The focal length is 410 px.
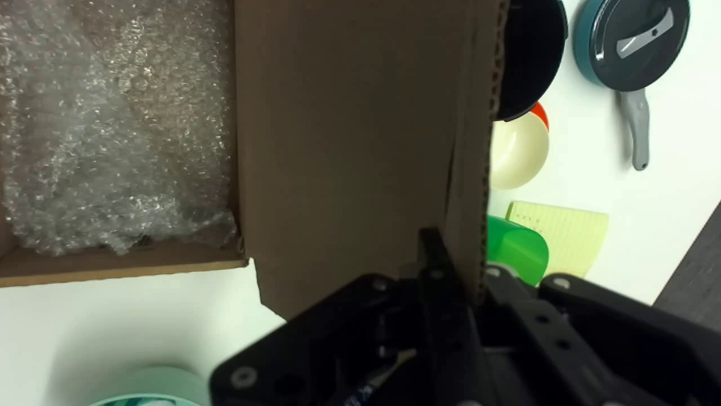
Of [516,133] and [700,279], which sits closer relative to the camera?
[516,133]

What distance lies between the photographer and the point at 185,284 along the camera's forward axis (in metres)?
0.416

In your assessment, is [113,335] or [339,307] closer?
[339,307]

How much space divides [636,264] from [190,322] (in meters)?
0.553

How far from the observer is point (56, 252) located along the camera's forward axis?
1.061ft

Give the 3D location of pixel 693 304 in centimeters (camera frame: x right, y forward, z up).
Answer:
(59.1, 74.0, -17.8)

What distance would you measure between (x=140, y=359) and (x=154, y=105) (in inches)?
10.47

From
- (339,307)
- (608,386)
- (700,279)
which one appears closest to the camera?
(608,386)

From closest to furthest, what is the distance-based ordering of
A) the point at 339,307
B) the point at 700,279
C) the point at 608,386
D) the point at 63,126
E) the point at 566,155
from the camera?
the point at 608,386 < the point at 339,307 < the point at 63,126 < the point at 566,155 < the point at 700,279

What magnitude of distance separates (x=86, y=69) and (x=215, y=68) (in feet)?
0.308

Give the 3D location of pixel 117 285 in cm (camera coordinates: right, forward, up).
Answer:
(-23.8, 40.2, -7.8)

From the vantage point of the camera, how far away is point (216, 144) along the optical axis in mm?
364

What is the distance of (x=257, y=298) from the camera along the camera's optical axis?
0.437 metres

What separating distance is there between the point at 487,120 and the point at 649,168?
49.8 centimetres

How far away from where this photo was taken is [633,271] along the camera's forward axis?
549 millimetres

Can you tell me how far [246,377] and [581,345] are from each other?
71 mm

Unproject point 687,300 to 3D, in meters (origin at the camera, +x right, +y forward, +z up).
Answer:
(0.575, 0.732, -0.169)

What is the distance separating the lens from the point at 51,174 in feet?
1.059

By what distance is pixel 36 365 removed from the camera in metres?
0.410

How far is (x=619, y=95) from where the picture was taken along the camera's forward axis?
458mm

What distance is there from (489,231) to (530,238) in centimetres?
3.9

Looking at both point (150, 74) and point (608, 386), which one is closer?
point (608, 386)

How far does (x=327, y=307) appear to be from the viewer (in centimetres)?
10.9
